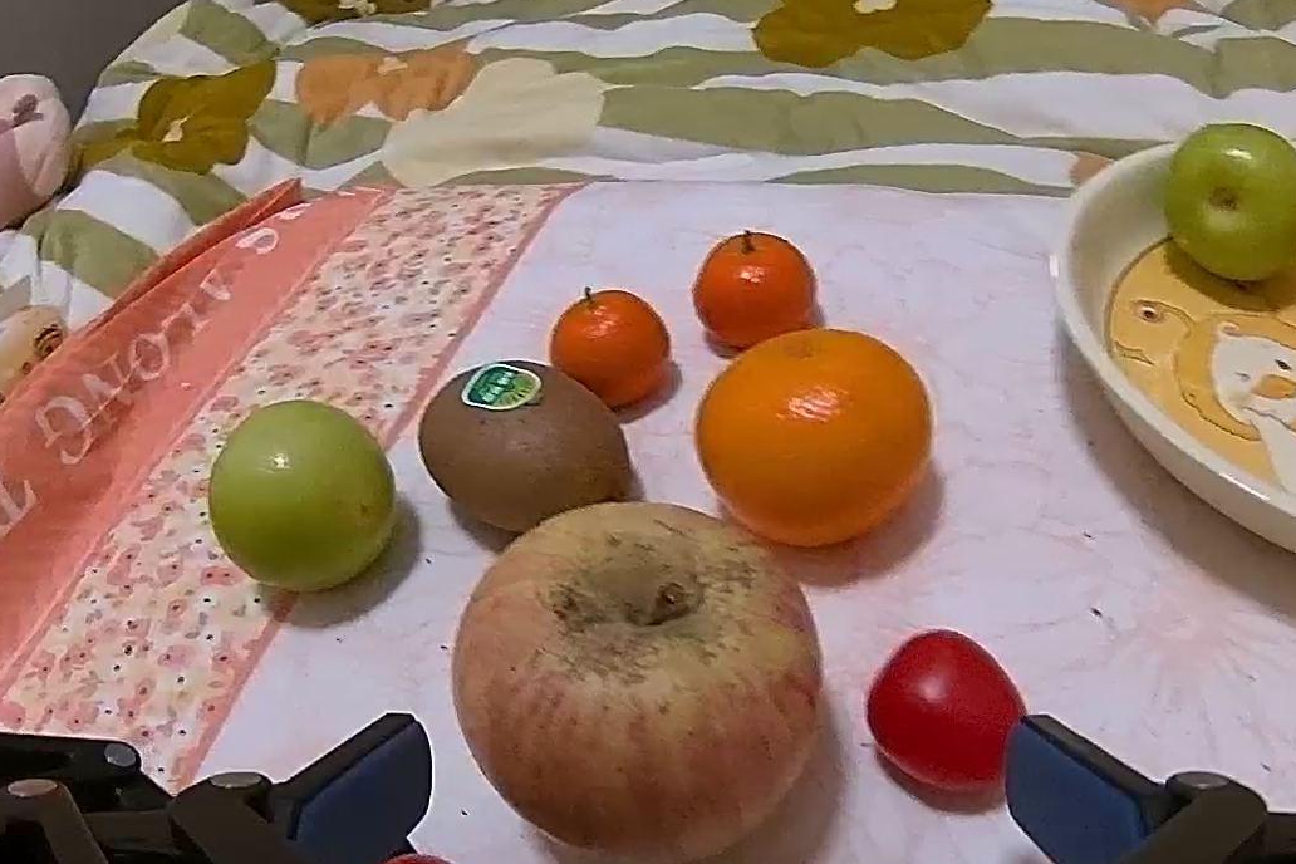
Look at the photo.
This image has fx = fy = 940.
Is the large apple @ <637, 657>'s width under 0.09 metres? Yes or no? yes
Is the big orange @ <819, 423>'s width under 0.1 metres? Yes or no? yes
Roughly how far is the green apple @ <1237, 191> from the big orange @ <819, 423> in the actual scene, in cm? 16 centimetres
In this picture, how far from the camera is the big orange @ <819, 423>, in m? 0.22 metres
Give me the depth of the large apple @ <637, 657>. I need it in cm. 15 centimetres
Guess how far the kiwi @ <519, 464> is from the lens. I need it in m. 0.24 metres
